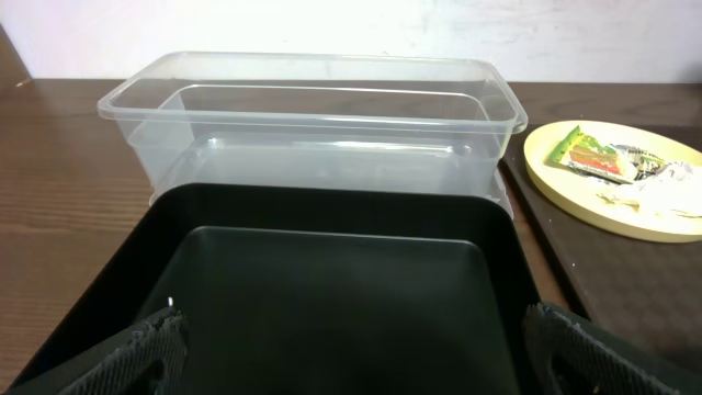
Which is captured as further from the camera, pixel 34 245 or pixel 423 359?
pixel 34 245

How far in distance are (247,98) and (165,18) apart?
0.878 feet

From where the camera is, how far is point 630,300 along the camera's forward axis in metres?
0.250

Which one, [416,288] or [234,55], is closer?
[416,288]

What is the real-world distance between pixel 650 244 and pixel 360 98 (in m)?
0.290

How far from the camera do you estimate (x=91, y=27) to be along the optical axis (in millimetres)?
532

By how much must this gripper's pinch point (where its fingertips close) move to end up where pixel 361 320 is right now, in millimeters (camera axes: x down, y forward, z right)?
(48, 143, 6)

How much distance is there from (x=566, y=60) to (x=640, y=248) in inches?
14.79

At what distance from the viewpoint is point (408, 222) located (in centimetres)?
29.0

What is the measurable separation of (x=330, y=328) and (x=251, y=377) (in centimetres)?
5.5

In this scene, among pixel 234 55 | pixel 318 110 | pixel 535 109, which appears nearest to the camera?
pixel 234 55

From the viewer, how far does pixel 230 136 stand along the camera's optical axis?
0.861 feet

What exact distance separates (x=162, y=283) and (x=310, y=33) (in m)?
0.416

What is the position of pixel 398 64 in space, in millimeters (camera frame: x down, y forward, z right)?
(-130, 347, 44)

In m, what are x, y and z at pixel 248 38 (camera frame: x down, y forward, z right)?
(-0.240, 0.536, -0.159)

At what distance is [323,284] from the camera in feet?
0.854

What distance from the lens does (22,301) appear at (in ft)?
0.828

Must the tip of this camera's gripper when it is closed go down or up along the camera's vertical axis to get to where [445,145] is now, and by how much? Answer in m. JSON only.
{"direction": "up", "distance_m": 0.071}

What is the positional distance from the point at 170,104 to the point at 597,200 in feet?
1.369

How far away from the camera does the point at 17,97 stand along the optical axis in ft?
1.716

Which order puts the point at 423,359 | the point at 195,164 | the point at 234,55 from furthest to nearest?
the point at 234,55 → the point at 195,164 → the point at 423,359

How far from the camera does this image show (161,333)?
8.3 cm

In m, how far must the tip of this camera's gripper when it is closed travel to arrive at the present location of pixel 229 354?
0.159

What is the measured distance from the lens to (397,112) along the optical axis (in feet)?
1.240

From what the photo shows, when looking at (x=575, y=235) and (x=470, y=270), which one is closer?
(x=470, y=270)

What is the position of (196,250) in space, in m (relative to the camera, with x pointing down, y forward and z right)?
(0.042, 0.287, -0.127)

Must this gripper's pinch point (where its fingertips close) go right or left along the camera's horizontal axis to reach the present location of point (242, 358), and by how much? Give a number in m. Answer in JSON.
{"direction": "left", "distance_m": 0.067}
